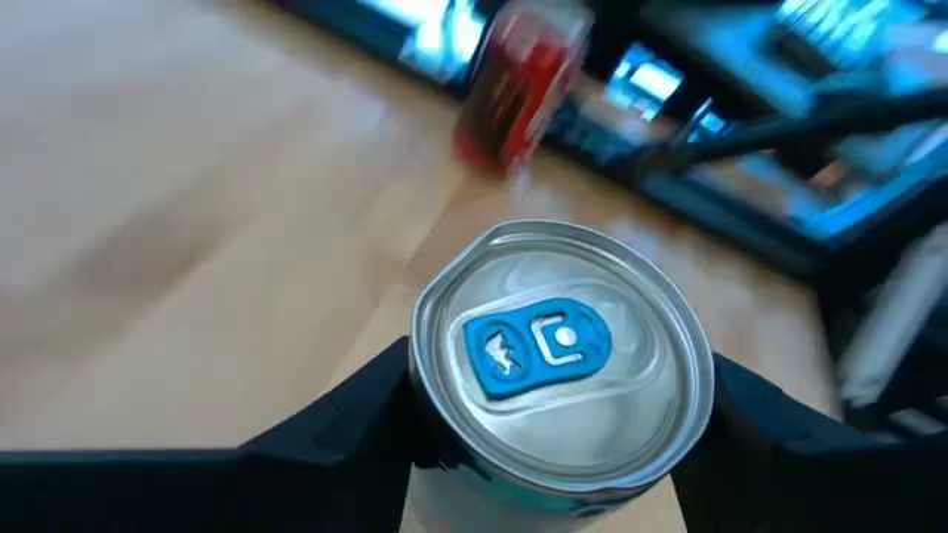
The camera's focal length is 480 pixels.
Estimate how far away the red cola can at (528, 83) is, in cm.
32.9
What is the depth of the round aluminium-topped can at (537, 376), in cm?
8.0
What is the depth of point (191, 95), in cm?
33.5
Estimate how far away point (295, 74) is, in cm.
39.0
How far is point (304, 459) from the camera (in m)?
0.054
